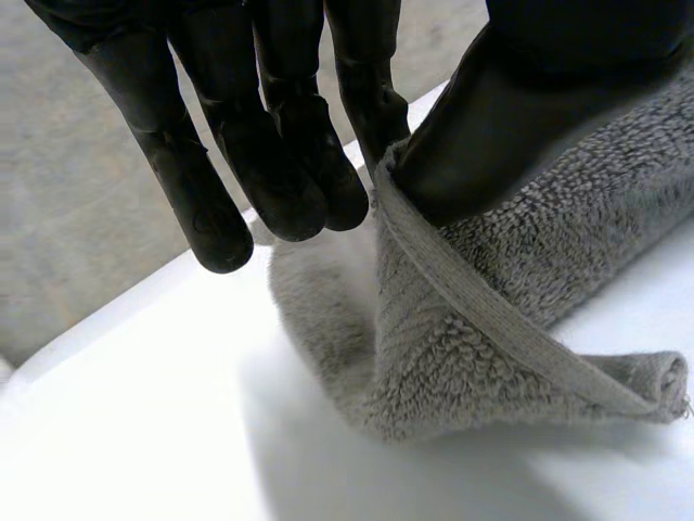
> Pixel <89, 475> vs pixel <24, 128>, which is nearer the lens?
pixel <89, 475>
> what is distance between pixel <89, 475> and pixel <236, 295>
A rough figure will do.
18 cm
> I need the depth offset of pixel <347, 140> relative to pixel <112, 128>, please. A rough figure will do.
13 cm
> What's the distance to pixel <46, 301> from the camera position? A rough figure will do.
56 cm
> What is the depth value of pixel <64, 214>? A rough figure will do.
54 cm
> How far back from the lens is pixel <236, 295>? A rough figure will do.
40 cm
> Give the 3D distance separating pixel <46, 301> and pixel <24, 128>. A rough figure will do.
22 cm
